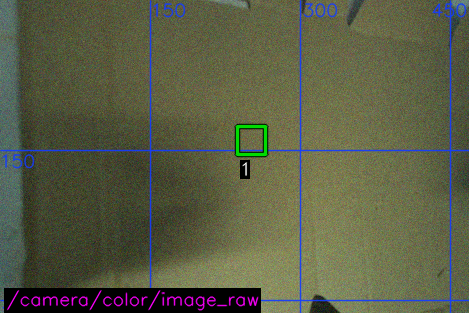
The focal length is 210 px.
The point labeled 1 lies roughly 12.2 cm from the fingertips.
